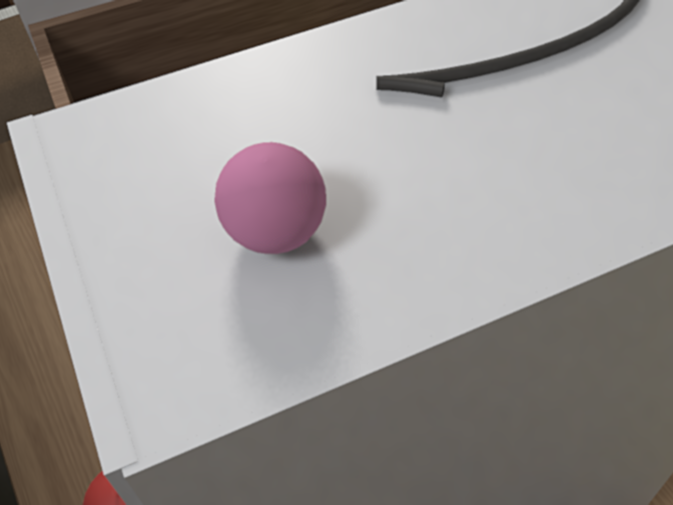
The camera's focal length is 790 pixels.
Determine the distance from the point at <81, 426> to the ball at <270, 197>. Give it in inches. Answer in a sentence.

The point at <81, 426> and the ball at <270, 197> are 25.3 inches apart.

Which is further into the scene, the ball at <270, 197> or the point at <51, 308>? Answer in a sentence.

In this photo, of the ball at <270, 197> and the point at <51, 308>, the more distant one is the point at <51, 308>.

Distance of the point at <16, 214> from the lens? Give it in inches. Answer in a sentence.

The point at <16, 214> is at a depth of 40.2 inches.

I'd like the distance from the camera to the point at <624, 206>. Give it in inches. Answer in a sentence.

From where the picture was taken, the point at <624, 206> is about 12.6 inches away.

